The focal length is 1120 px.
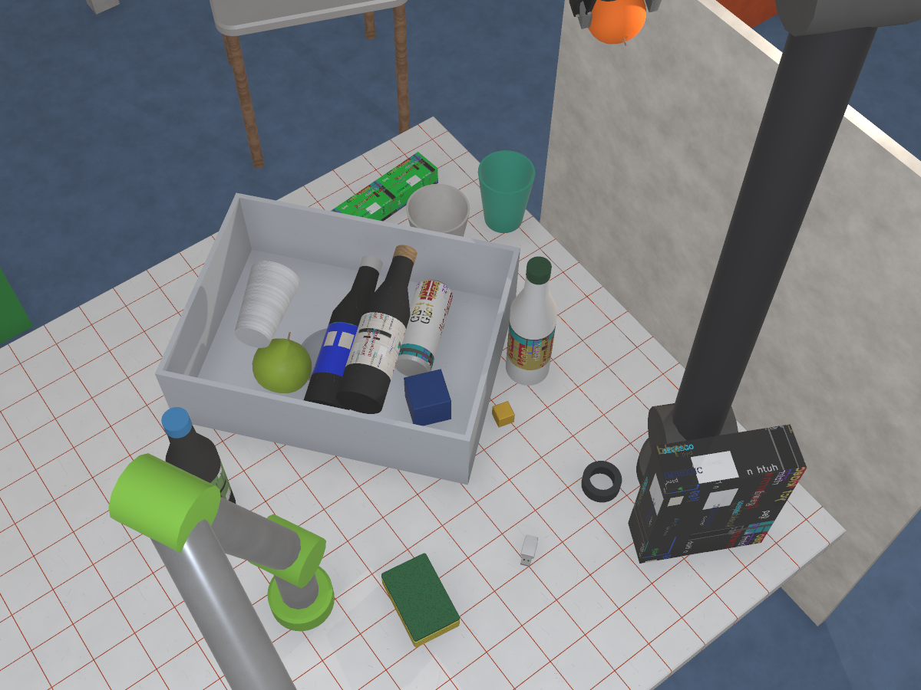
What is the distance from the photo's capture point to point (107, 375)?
1.527 metres

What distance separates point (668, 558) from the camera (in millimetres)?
1392

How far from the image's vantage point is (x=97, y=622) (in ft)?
4.404

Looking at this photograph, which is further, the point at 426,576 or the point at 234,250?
the point at 234,250

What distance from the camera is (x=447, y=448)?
137.3cm

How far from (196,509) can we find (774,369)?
4.059ft

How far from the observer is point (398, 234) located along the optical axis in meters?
1.527

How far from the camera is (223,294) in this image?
1.560m

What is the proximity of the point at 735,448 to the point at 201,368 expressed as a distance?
724 mm

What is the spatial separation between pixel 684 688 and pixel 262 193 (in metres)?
1.524

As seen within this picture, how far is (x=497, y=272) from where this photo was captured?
1547 mm

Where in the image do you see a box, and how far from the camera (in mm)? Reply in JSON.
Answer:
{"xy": [391, 189], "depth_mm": 1664}

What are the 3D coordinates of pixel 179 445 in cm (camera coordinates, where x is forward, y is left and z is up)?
(125.0, 31.2, -11.1)

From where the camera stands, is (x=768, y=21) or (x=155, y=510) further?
(x=768, y=21)

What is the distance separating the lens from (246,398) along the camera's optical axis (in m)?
1.387

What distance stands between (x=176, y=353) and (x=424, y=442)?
33.9 cm

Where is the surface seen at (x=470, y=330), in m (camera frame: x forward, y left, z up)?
(1.570, -0.013, 0.021)

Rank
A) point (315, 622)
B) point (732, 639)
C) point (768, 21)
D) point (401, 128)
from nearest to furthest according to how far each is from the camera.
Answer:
1. point (315, 622)
2. point (732, 639)
3. point (401, 128)
4. point (768, 21)

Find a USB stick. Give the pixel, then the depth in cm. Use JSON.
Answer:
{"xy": [529, 550], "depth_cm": 138.9}
